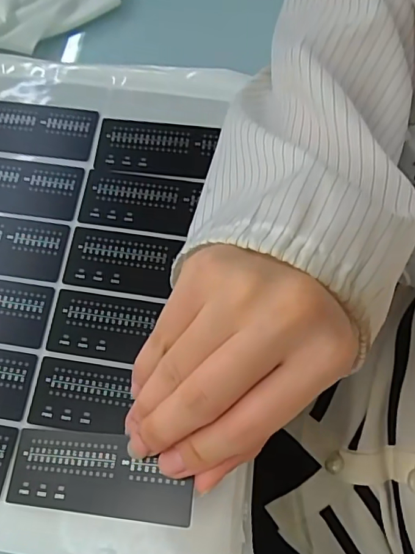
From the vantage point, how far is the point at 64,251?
0.262 meters

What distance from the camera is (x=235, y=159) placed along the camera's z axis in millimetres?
242

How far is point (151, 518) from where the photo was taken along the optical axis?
186 mm

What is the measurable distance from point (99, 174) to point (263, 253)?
0.141 m

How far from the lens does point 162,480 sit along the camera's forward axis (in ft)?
0.631

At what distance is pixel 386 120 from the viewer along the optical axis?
0.835 feet

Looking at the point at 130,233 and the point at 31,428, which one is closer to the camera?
the point at 31,428

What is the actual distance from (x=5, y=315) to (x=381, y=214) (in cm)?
19.4

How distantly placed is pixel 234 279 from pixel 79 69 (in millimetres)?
216

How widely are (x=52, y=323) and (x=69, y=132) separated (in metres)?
0.124

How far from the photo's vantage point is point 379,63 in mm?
250

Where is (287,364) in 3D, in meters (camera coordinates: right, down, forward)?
(0.028, 0.032, 0.164)

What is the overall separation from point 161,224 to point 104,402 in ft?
0.347

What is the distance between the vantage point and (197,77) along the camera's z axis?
309 mm

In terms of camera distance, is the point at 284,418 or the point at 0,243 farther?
the point at 0,243

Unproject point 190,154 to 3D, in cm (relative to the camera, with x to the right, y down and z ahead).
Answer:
(-1.1, -7.3, 28.9)

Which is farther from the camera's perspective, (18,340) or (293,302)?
(18,340)

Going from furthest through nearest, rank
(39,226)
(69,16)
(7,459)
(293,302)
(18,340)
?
1. (69,16)
2. (39,226)
3. (18,340)
4. (7,459)
5. (293,302)

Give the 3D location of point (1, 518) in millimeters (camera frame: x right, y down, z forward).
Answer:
(-98, 115, 202)

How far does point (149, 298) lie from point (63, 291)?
0.048 meters

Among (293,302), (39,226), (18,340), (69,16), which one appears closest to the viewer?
(293,302)

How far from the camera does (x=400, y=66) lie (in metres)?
0.251

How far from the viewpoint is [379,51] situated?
25.0cm
